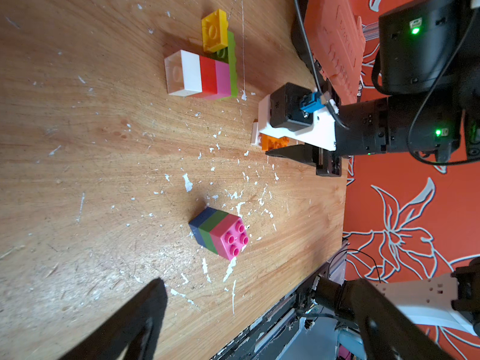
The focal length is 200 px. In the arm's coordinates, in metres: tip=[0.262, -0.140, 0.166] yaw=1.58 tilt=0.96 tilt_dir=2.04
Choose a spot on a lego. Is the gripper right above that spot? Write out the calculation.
Lego: pixel (214, 23)
Where the gripper would land: (132, 222)
Gap right in the image ≈ 0.079 m
Gap up in the image ≈ 0.189 m
Image right, in the arm's axes = (cos(yaw), sin(yaw)) = (cos(1.58), sin(1.58)) = (-0.009, 1.000)
Image up, in the arm's axes = (-sin(yaw), cos(yaw)) = (-1.000, -0.009)
Move = gap right × image right + gap up × image up = 0.079 × (-0.009, 1.000) + 0.189 × (-1.000, -0.009) = (-0.190, 0.077) m
New position = tip + move = (0.262, -0.140) + (-0.190, 0.077) = (0.072, -0.063) m
Length of the move = √((-0.190)² + 0.077²) = 0.205 m
Lined up (within 0.02 m)? 0.205 ≥ 0.02, so no
